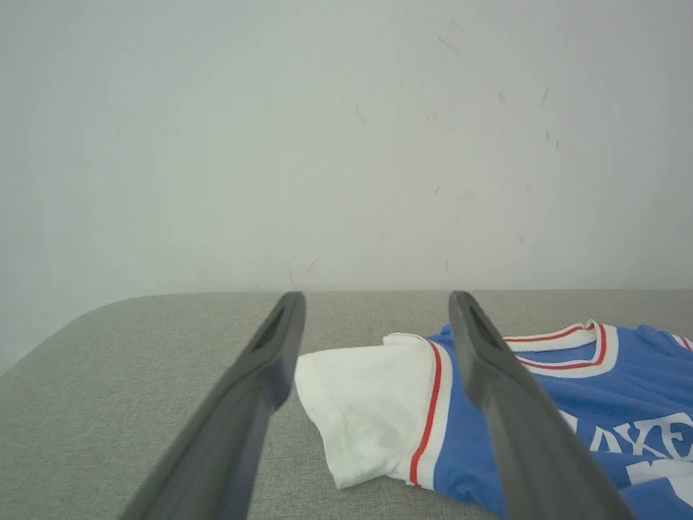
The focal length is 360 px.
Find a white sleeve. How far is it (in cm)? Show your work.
Location: (364, 385)
Edges: (316, 426), (429, 400)
Apparent size = sqrt((429 - 316)**2 + (426 - 400)**2) = 116 px
Real size ~ 8.5 cm
Depth = focal length * real size / apparent size = 360 * 8.5 / 116 = 26.4 cm
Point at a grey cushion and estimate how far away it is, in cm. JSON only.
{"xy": [49, 448], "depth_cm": 24.9}
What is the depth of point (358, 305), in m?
0.457
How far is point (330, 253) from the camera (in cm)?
59.9
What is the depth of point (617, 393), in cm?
27.3
